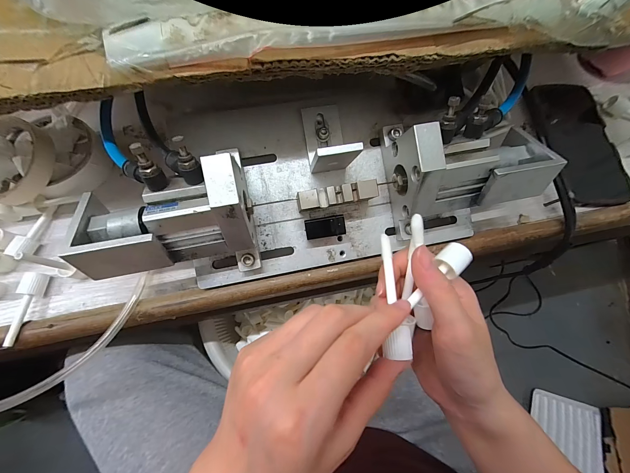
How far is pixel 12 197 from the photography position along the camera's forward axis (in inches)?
9.92

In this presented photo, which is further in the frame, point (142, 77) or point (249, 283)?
point (249, 283)

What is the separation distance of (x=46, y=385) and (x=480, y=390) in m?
0.316

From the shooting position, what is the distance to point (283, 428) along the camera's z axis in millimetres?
110

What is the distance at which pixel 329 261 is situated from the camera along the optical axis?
264 mm

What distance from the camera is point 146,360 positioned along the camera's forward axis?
1.056ft

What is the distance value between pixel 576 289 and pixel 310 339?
1.398 m

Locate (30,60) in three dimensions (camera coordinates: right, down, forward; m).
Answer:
(-0.184, -0.114, 0.173)

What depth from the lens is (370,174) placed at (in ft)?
0.873

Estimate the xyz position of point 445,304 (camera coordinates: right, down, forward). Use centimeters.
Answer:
(7.8, 4.0, 16.0)

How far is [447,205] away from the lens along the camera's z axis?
235mm

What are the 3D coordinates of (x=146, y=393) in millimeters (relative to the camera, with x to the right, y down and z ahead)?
(-190, 176, 303)

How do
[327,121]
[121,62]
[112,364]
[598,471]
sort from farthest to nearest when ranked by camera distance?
1. [598,471]
2. [112,364]
3. [327,121]
4. [121,62]

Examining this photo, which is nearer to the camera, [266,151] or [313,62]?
[313,62]

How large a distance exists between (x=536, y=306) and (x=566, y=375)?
10.15 inches

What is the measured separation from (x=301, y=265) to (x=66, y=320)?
22.1 cm

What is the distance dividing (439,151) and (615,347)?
1422mm

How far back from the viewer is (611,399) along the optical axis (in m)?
0.900

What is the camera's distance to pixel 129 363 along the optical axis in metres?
0.311

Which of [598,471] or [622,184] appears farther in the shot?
[598,471]

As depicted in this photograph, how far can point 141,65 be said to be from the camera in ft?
0.541

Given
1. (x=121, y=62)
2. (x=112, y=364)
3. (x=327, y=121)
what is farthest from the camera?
(x=112, y=364)

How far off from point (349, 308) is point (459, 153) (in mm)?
160
